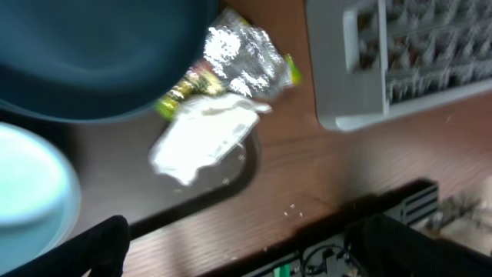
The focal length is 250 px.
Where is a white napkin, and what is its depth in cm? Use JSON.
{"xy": [214, 122], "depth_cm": 26.7}
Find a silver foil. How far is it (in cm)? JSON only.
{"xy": [250, 66], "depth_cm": 25.9}
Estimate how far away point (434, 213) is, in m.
0.451
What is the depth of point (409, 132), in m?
0.420
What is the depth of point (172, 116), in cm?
25.5
